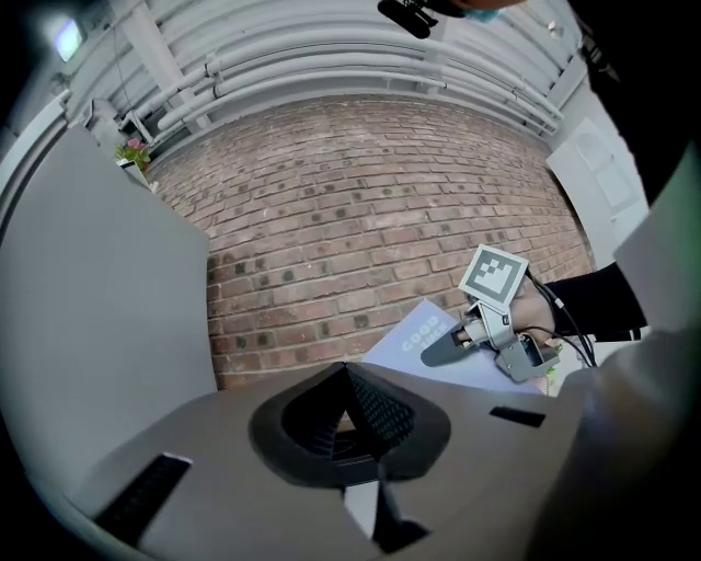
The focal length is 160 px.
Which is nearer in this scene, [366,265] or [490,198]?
[366,265]

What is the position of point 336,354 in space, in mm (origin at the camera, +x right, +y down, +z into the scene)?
(-34, 206, 434)

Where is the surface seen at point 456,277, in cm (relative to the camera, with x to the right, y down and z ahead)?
(35.1, -0.8, 48.8)

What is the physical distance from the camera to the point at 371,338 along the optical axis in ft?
1.462

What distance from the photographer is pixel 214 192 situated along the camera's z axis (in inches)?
22.22

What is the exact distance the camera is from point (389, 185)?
0.562 m

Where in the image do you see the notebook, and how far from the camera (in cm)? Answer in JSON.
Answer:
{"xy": [422, 341], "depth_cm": 24.6}

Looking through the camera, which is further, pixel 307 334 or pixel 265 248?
pixel 265 248

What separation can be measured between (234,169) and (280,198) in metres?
0.357

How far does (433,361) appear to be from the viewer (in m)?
0.206

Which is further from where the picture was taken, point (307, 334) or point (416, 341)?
point (307, 334)

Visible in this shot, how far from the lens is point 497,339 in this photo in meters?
0.136

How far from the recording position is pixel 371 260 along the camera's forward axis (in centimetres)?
49.6

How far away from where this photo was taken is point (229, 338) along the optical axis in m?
0.437

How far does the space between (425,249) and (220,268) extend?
0.693 metres

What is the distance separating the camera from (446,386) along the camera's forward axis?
6.5 cm

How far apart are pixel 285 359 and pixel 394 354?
32.3 cm

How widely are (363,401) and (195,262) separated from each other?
54.4 cm
